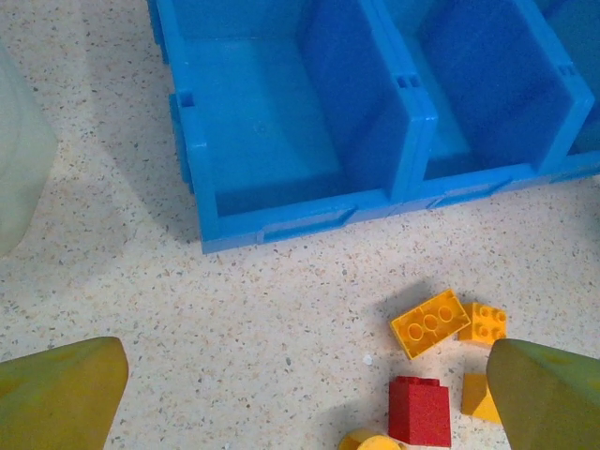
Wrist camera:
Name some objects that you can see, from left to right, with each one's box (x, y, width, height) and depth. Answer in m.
1. translucent white plastic container: [0, 43, 57, 213], 0.247 m
2. blue plastic bin: [149, 0, 287, 252], 0.348 m
3. blue plastic bin: [373, 0, 220, 207], 0.334 m
4. red toy block: [388, 376, 63, 71], 0.250 m
5. yellow toy block: [390, 290, 81, 69], 0.296 m
6. yellow toy block: [458, 303, 48, 45], 0.299 m
7. yellow toy block: [461, 373, 41, 51], 0.275 m

